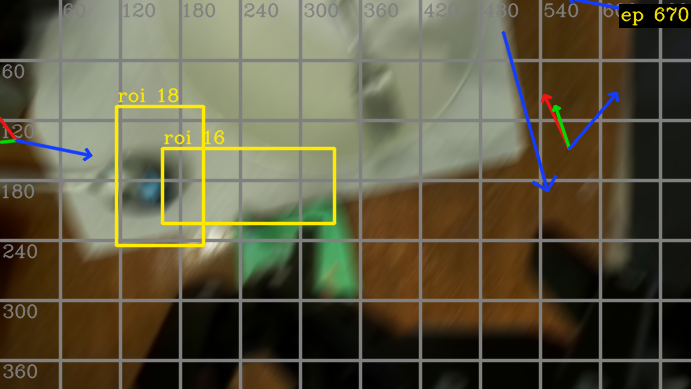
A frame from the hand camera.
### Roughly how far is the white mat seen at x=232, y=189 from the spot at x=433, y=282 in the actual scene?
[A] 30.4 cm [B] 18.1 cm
B

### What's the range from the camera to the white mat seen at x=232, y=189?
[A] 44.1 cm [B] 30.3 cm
B

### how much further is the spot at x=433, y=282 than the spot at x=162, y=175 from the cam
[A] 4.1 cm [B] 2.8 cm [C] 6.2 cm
C

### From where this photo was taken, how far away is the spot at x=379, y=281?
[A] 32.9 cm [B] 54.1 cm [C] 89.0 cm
A

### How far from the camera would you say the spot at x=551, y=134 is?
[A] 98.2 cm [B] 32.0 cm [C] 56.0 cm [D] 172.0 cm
B

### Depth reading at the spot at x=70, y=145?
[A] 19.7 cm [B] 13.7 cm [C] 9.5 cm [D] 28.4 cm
D

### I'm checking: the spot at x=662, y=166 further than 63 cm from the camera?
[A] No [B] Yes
B

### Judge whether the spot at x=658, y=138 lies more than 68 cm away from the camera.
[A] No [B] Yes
B

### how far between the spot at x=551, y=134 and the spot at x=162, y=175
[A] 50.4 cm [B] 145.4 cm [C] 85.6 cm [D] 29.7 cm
D

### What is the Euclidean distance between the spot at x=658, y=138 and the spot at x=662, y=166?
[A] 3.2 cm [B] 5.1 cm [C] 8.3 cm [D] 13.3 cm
C

